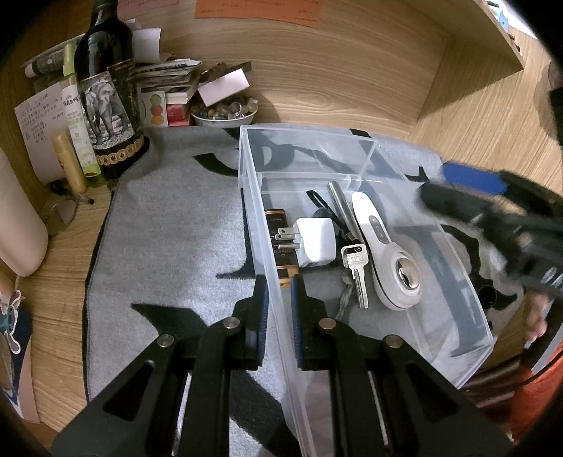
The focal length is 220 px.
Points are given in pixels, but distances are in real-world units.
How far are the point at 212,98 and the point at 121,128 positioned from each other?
11.5cm

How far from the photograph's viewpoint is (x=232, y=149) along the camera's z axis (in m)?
0.231

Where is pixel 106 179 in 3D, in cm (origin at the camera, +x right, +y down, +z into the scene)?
(-18.0, -5.7, 16.7)

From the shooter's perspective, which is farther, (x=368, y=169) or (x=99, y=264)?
(x=368, y=169)

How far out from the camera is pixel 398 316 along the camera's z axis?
0.501 ft

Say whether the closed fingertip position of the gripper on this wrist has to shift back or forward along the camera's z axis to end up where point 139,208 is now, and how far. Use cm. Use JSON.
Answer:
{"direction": "forward", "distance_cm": 4.2}

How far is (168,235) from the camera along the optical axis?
0.551 feet

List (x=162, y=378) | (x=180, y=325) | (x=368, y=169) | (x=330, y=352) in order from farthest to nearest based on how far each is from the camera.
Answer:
(x=368, y=169) → (x=180, y=325) → (x=330, y=352) → (x=162, y=378)

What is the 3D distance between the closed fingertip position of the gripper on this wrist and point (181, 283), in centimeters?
7.6

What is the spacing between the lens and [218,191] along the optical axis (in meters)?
0.200

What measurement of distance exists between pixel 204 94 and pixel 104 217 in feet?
0.576

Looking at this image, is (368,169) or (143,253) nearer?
(143,253)

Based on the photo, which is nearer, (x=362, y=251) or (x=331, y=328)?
(x=331, y=328)

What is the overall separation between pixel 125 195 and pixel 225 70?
0.182 meters

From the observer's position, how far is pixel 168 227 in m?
0.172

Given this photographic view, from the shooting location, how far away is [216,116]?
0.725 ft

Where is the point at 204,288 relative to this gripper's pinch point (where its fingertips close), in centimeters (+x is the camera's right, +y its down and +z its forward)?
(-5.5, 0.5, 2.0)

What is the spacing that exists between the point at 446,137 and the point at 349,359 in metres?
0.404

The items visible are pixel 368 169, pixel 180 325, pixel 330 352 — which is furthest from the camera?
pixel 368 169

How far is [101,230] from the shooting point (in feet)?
0.517

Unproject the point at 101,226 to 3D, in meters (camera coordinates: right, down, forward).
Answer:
(-0.174, -0.007, 0.160)

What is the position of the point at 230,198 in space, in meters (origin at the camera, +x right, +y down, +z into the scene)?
(-0.045, -0.034, 0.198)

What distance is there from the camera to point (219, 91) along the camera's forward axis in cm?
20.8

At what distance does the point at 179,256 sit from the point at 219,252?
3.3 centimetres

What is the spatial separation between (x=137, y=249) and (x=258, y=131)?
5.78 inches

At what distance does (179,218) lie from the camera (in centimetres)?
17.8

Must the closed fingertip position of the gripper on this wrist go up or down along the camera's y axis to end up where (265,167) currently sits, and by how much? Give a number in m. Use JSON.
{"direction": "up", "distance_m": 0.102}
